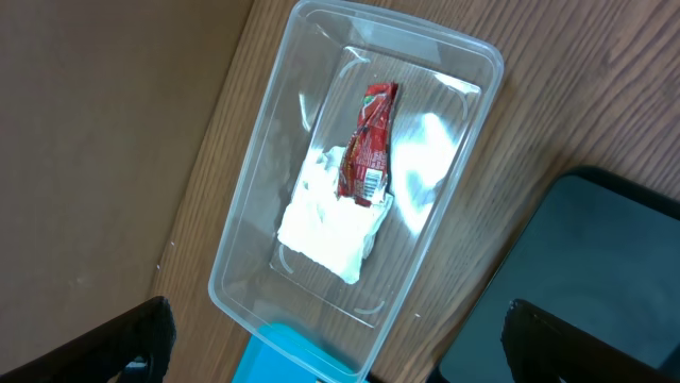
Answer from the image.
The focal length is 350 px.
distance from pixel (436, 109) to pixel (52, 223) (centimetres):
41
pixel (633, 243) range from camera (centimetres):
30
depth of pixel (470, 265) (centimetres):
36
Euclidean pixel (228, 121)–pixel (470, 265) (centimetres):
35
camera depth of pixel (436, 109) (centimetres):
36
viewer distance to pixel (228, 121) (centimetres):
46
